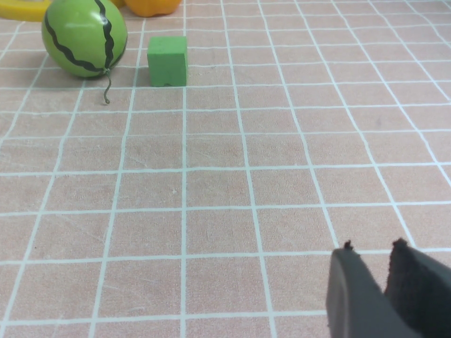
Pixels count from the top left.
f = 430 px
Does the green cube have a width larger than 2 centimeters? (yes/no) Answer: Yes.
